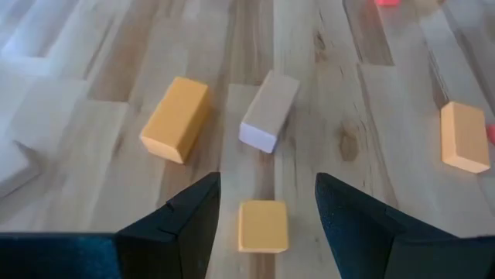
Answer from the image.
how far do the fingers have to go forward to get to the plain wood plank at 33,38
Answer in millimetres. Leave out the unit.
174
How far is the orange block at 171,131 from the end effector fingertips? Answer in millimetres. Leave out the unit.
101
How far must the jaws travel forward to reach the level of the plain wood block at 264,120? Answer in millimetres. Leave out the unit.
89
Estimate how far the pale wood block at 19,169 sits to the left or right of the gripper tips. Answer in millimetres. Leave out the unit. Use signs: + is right.
-173
Which way and how far, horizontally and vertically, to line the fingers up with the plain wood plank at 33,38? Answer in millimetres. Leave out the unit. Positive means right and up.
[-229, 68]
